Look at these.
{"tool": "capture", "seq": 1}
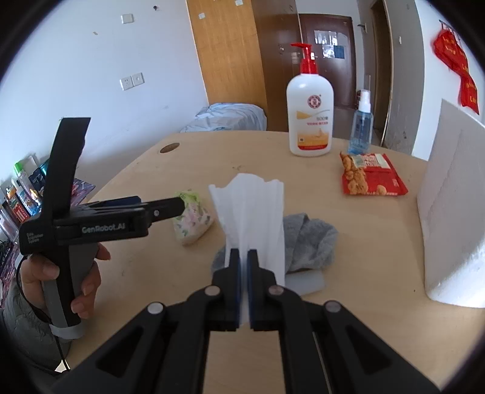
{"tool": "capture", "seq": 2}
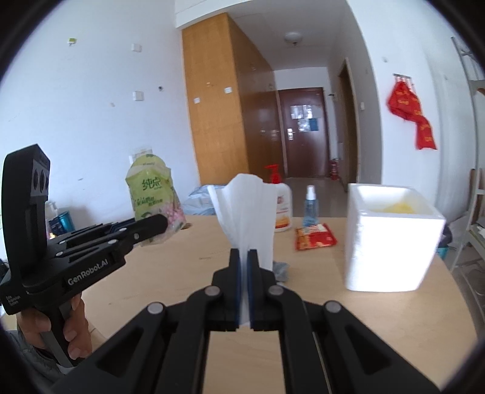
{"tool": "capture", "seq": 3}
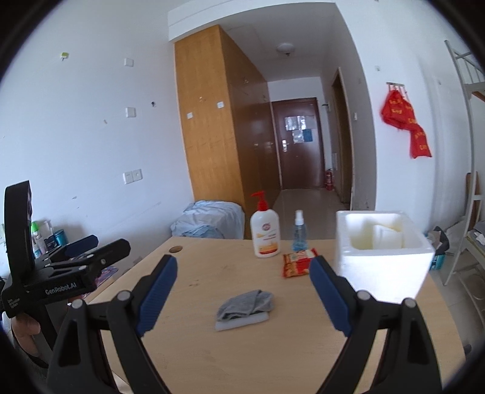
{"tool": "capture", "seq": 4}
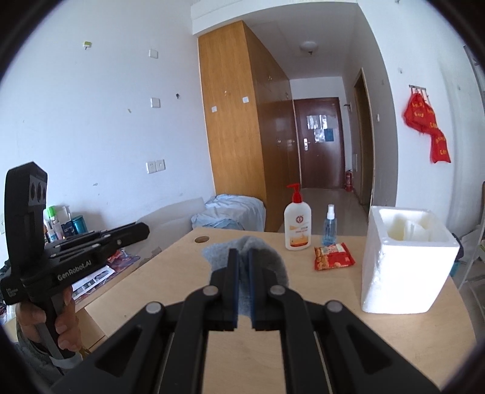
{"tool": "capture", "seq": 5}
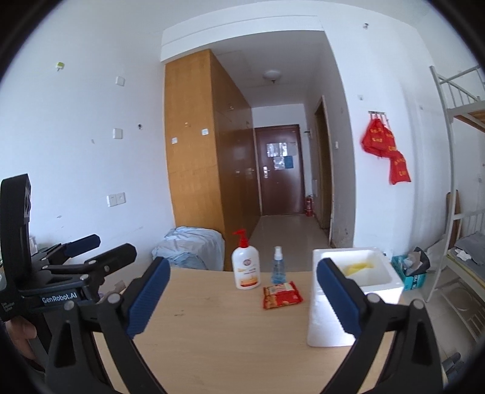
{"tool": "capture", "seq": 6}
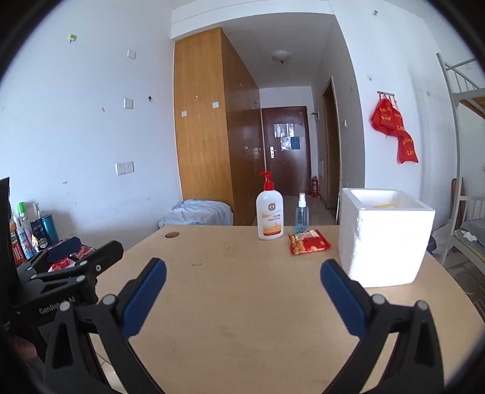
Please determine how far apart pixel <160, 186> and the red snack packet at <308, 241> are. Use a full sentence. The estimated distance from the red snack packet at <308, 241> to pixel <160, 186> is 59.1in.
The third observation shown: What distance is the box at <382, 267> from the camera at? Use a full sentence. Relative to the camera, the box at <382, 267> sits at a depth of 8.1in.
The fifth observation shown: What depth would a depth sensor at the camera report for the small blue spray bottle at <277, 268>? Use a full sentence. The small blue spray bottle at <277, 268> sits 21.5in from the camera.
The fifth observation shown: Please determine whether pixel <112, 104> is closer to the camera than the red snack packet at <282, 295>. Nope
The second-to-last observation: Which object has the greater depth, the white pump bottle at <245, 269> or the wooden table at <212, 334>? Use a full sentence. Comparing how far the white pump bottle at <245, 269> and the wooden table at <212, 334> are from the camera, the farther is the white pump bottle.
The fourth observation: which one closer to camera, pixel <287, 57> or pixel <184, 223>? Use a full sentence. Out of pixel <287, 57> and pixel <184, 223>, closest to the camera is pixel <184, 223>.
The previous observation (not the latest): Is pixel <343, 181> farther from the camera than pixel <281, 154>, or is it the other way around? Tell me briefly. For pixel <343, 181> versus pixel <281, 154>, the deeper object is pixel <281, 154>.
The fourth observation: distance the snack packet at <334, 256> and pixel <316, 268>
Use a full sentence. In the real scene, the snack packet at <334, 256> and pixel <316, 268> are separated by 2.2in, point to point.
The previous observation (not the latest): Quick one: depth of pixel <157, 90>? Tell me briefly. Pixel <157, 90> lies at roughly 61.9in from the camera.
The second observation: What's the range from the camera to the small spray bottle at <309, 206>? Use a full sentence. Judging by eye, the small spray bottle at <309, 206> is 20.4in from the camera.
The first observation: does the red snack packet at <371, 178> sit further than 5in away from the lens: Yep
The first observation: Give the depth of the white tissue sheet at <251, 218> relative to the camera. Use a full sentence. The distance between the lens and the white tissue sheet at <251, 218> is 5.7in.
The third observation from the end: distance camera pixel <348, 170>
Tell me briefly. Pixel <348, 170> has a depth from the camera of 136.0in.
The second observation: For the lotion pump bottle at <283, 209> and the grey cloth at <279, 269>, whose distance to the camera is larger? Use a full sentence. Of the pair the lotion pump bottle at <283, 209> and the grey cloth at <279, 269>, the one farther out is the lotion pump bottle.
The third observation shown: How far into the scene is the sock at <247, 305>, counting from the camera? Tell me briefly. The sock at <247, 305> lies at roughly 13.9in from the camera.
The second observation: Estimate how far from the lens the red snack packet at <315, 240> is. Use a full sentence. The distance between the lens and the red snack packet at <315, 240> is 17.4in.
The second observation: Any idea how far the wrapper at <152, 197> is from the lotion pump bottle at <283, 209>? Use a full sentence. From the wrapper at <152, 197> to the lotion pump bottle at <283, 209> it is 16.3in.
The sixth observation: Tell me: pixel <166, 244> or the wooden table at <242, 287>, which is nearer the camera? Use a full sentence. Comparing how far pixel <166, 244> and the wooden table at <242, 287> are from the camera, the nearer is the wooden table at <242, 287>.
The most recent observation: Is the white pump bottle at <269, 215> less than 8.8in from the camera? Nope
